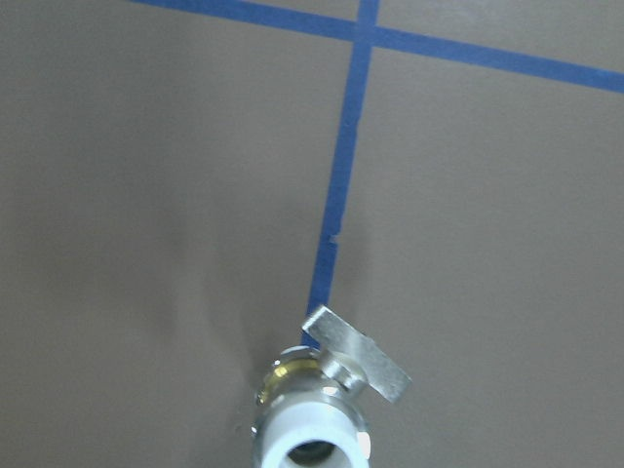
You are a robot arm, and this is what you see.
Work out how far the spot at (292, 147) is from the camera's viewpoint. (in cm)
22.3 cm
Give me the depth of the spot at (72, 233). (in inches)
8.6 in
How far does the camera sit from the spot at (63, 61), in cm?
21.5 cm
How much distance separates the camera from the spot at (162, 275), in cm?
22.1 cm
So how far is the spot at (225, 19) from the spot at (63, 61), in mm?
80 mm
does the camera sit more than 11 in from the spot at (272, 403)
no
